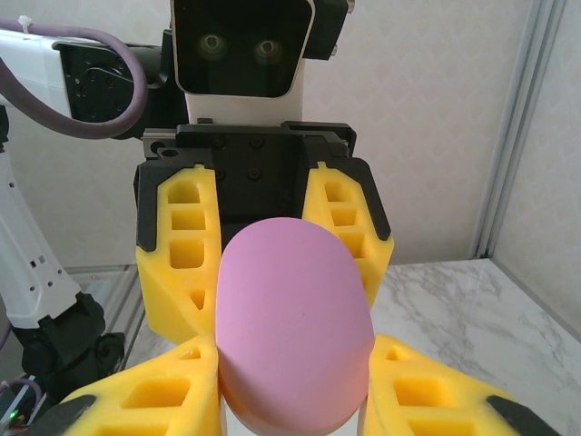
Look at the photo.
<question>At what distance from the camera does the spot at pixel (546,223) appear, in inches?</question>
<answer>Approximately 25.5 in.</answer>
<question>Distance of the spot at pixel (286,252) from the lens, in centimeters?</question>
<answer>Around 10.2 cm.</answer>
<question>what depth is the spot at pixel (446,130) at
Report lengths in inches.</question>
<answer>Its depth is about 27.6 in.</answer>
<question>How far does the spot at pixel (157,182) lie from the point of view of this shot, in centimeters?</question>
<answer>The camera is 12.6 cm from the spot at pixel (157,182).</answer>
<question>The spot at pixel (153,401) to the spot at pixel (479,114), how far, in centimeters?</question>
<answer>Estimated: 77.7 cm.</answer>
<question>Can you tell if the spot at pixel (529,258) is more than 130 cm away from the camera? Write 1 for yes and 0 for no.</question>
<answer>0</answer>
